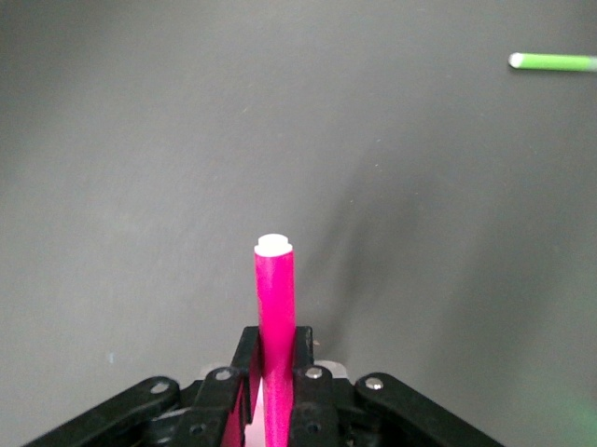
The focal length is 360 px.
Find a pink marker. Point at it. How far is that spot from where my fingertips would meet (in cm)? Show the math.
Where the fingertips would meet: at (278, 364), depth ≈ 16.4 cm
Pink marker: at (274, 256), depth ≈ 13.4 cm
Forward = object depth − fingertip depth = 13.4 − 16.4 = -3.0 cm
Right of the fingertips ≈ 0.0 cm
Down from the fingertips ≈ -5.2 cm
Distance = √(forward² + right² + down²) = √((-3.0)² + 0.0² + (-5.2)²) = 6.0 cm
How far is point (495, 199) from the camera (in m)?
0.428
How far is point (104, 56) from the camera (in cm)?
36.2
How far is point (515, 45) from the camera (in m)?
0.430
